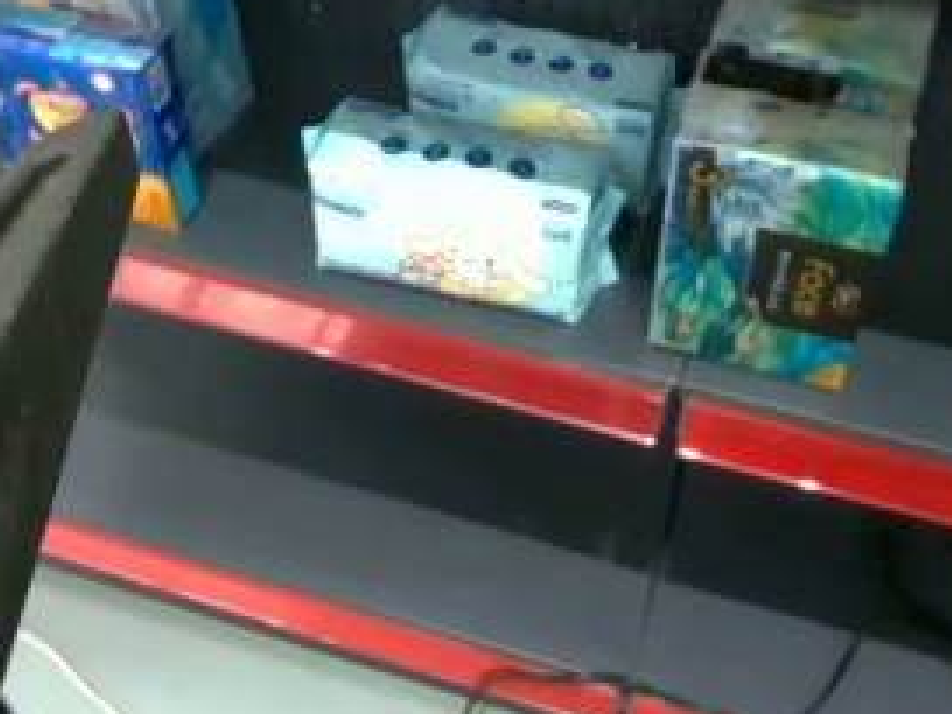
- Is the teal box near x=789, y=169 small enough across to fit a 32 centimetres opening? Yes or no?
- Yes.
